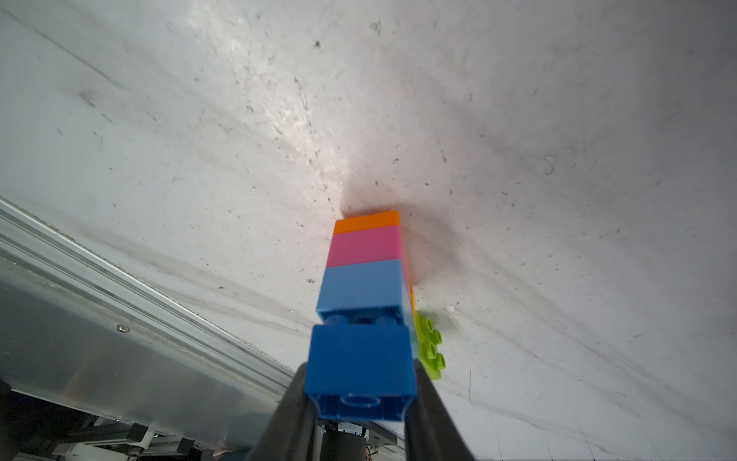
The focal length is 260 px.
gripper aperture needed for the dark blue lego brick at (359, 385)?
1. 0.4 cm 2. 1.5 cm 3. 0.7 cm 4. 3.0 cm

4

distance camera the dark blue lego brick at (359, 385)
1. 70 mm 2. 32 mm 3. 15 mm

1

